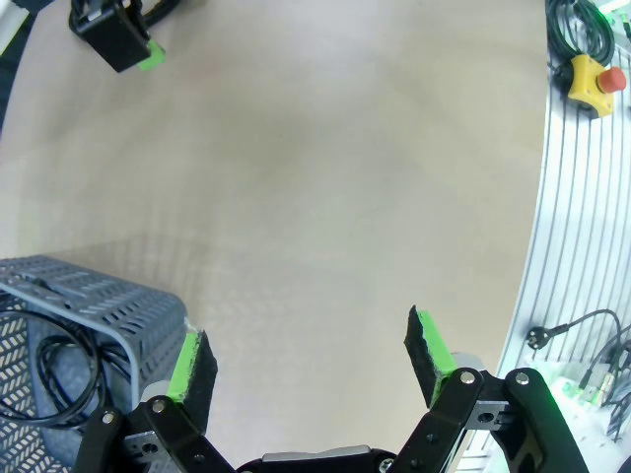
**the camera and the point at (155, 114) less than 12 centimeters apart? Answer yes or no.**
No

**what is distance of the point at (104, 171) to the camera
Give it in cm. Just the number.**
29.8

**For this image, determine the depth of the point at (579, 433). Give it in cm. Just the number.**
35.3

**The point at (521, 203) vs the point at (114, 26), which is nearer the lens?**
point at (114, 26)

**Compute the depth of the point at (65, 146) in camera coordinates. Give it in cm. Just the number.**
29.4

